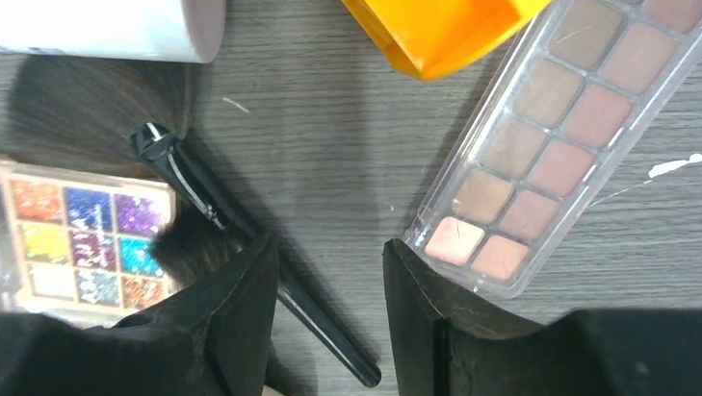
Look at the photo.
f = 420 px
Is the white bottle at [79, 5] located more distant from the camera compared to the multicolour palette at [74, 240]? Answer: No
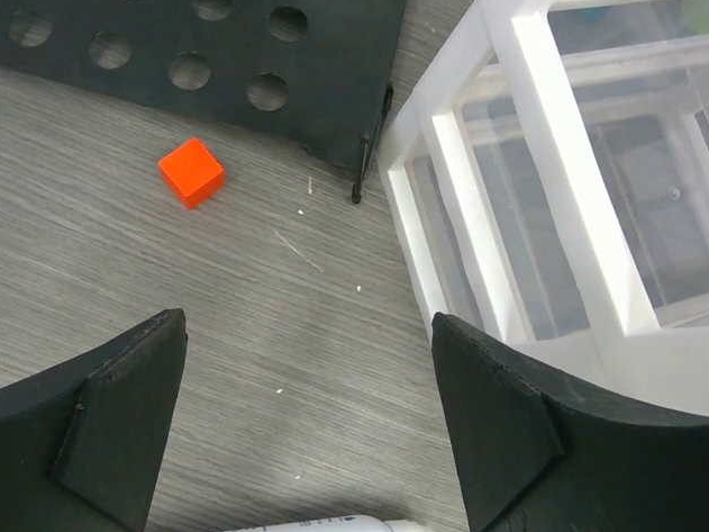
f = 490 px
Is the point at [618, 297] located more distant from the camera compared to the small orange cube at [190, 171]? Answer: No
